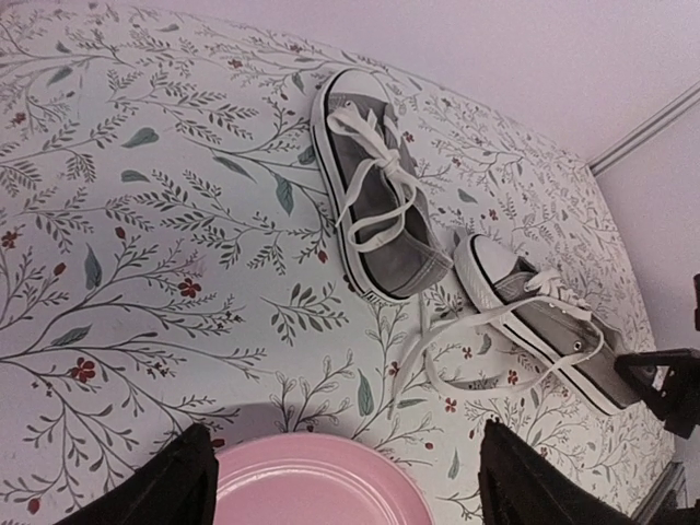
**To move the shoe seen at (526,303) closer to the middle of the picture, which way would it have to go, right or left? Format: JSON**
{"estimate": "left"}

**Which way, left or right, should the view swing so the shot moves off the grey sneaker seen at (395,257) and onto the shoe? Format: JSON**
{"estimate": "right"}

